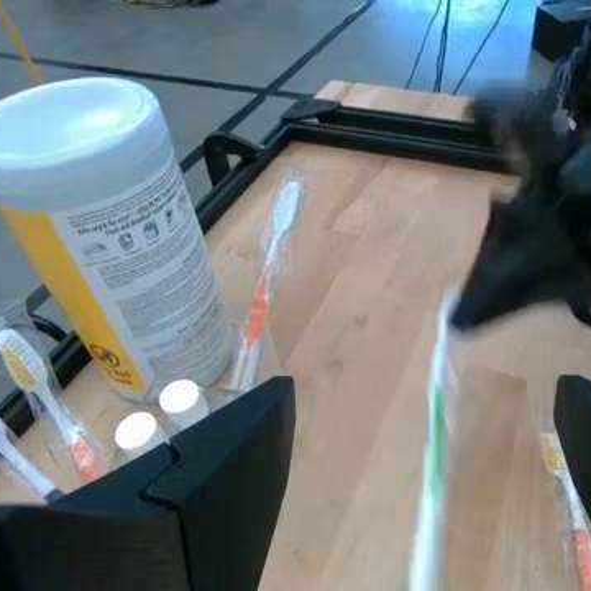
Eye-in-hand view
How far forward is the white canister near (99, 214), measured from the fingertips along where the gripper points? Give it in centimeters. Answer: 19.0 centimeters
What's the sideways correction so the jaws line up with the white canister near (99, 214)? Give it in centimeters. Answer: Left 16.1 centimeters
